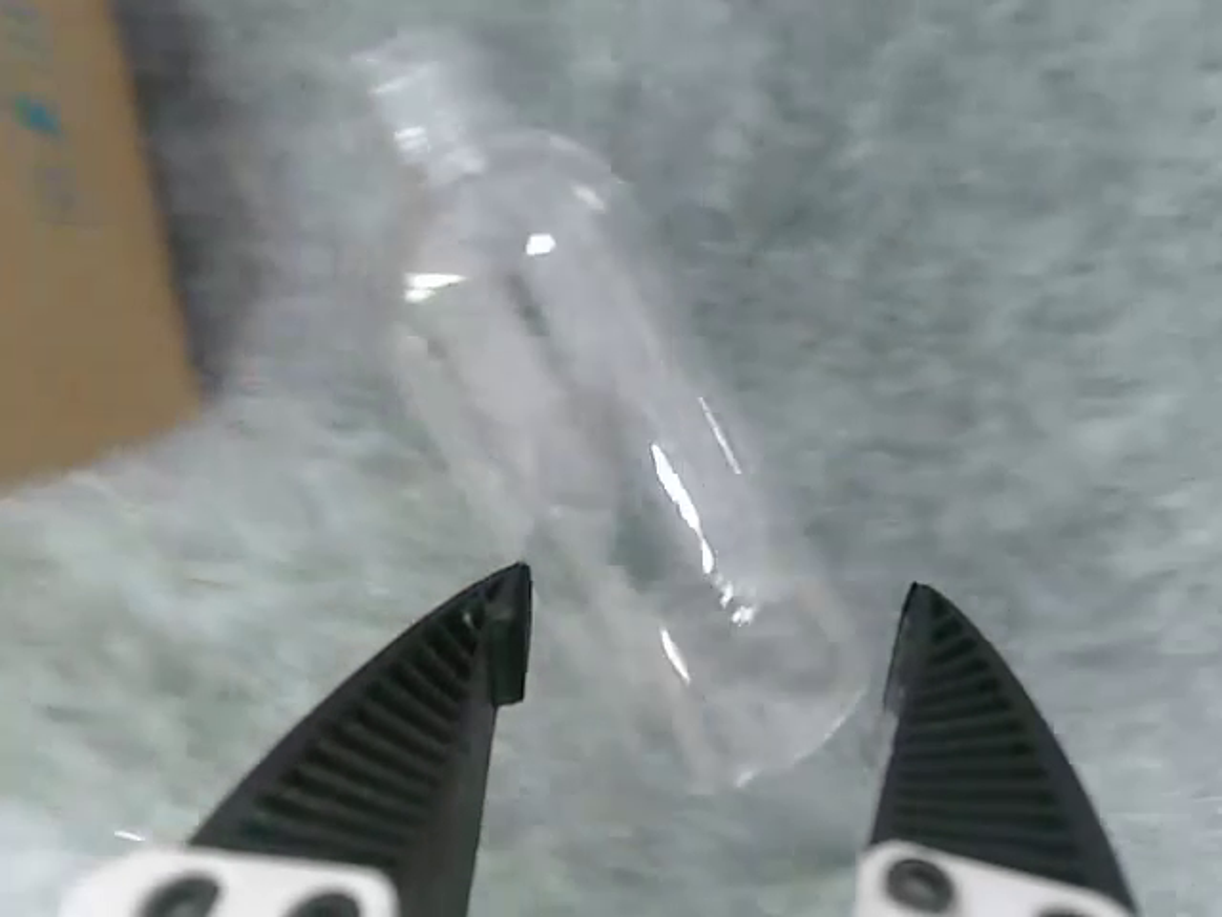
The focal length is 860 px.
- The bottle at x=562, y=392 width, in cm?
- 4.7 cm
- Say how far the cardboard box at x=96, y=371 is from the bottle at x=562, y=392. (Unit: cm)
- 6.7 cm
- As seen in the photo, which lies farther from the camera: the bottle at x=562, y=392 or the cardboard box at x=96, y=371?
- The bottle
